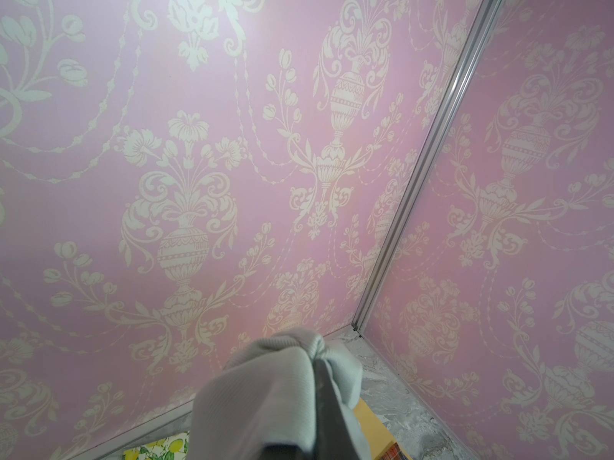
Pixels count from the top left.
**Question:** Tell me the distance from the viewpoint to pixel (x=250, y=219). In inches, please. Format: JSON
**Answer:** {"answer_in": 19.2}

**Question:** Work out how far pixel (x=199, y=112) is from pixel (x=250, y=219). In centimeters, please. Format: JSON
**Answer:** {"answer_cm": 19.1}

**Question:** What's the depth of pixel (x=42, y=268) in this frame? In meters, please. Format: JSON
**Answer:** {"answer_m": 0.338}

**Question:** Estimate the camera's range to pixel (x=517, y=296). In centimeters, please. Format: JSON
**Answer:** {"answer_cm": 59.0}

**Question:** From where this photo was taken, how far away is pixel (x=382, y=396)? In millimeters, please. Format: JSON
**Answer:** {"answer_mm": 730}

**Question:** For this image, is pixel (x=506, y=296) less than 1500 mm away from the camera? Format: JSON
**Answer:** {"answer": true}

